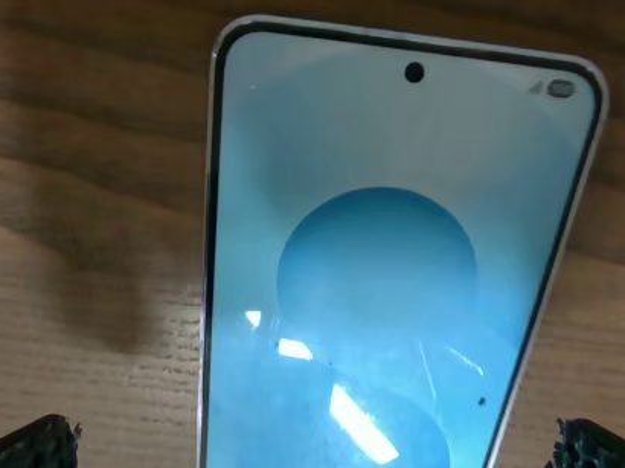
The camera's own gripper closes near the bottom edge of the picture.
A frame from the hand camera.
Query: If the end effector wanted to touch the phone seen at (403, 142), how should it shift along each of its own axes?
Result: 0.017 m to the right; 0.054 m up; 0.021 m forward
